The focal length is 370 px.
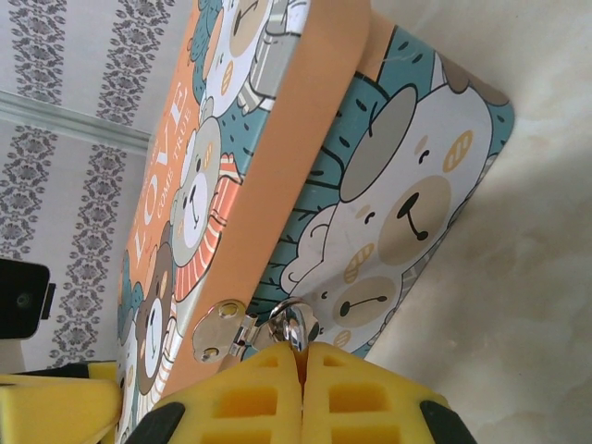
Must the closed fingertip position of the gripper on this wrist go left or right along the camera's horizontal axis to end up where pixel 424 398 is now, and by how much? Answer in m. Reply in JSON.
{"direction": "right", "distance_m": 0.022}

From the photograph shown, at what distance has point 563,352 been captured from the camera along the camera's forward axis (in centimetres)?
8.3

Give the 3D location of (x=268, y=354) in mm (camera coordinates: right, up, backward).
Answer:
(-6, -30, -83)

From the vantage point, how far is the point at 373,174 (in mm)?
90

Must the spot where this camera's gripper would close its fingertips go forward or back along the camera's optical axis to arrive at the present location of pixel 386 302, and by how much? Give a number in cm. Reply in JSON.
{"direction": "forward", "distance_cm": 2.8}

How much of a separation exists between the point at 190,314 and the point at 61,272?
0.723 m

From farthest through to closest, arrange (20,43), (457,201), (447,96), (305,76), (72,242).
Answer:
(72,242) > (20,43) > (457,201) > (447,96) > (305,76)

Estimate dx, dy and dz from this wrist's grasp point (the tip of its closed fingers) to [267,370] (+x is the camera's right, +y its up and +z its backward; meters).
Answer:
(-0.007, 0.005, 0.018)

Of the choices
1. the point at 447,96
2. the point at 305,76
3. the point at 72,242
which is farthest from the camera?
the point at 72,242

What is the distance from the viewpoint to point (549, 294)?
3.45 inches

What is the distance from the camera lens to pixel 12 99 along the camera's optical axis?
69.2cm

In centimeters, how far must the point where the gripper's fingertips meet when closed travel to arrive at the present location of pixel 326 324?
2.4

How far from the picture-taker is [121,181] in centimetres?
78.6

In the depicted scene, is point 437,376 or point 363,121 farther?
point 437,376

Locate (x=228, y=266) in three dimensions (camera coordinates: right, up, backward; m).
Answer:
(-0.015, -0.009, -0.083)

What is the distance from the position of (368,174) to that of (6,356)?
0.705 ft

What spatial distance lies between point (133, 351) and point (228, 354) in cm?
6.4

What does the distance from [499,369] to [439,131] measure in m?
0.064

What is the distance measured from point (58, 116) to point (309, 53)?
0.849m

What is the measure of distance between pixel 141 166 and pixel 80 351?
0.402 m

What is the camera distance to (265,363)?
0.081 meters

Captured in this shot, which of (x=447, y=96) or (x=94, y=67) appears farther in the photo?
(x=94, y=67)

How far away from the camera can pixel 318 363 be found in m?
0.080

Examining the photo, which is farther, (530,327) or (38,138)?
(38,138)

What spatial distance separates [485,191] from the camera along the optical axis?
107 mm

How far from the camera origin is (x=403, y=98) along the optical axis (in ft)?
0.269

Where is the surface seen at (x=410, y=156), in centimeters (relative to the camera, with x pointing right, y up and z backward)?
(2.9, 1.7, -9.1)
